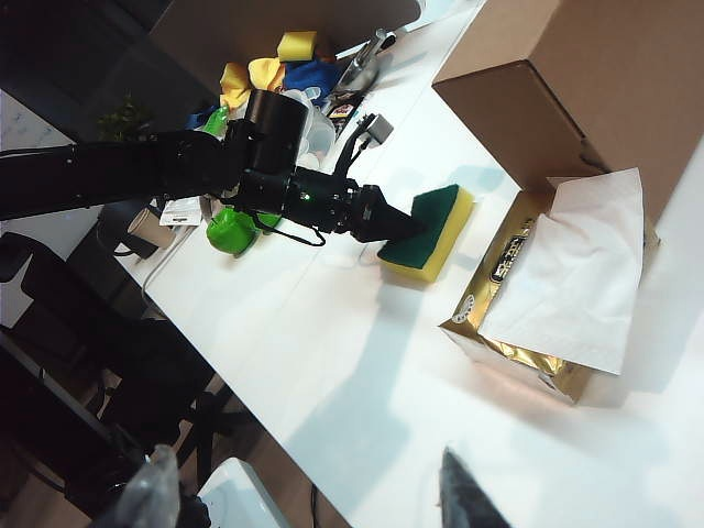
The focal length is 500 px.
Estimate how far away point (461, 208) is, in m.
0.52
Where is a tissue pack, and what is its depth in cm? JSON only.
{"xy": [550, 298], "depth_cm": 32.3}
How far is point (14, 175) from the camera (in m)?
0.39
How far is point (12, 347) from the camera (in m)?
0.44
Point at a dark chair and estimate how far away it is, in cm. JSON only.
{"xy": [111, 364], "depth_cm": 173.9}
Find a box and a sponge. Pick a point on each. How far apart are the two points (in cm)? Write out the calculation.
Box: pixel (572, 89), depth ≈ 29.9 cm
Sponge: pixel (429, 230), depth ≈ 52.0 cm
Difference across the image ≈ 8.8 cm
Depth difference = 52.0 − 29.9 = 22.1 cm
Straight-line distance = √(difference across the image² + depth difference²) = √(8.8² + 22.1²) = 23.8 cm
